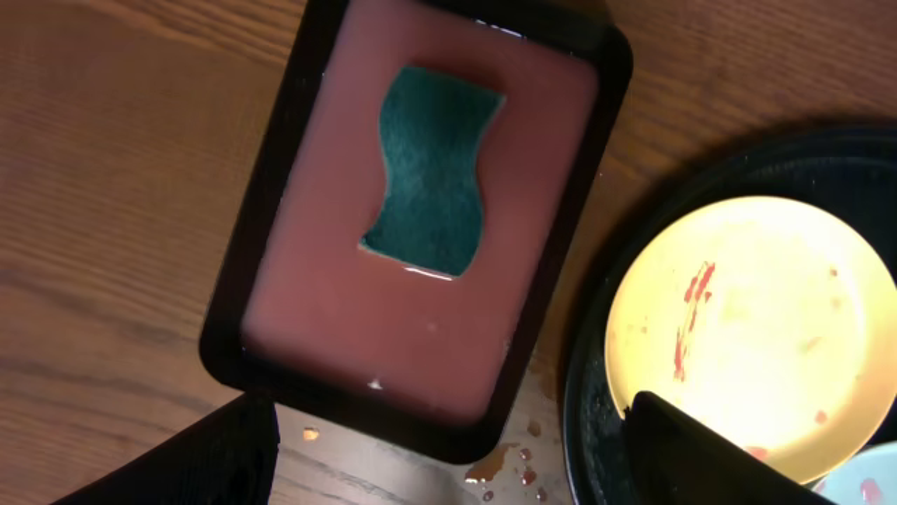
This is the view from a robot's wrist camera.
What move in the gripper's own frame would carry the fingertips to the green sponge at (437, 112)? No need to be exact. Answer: Left 8 mm / up 28 mm / forward 206 mm
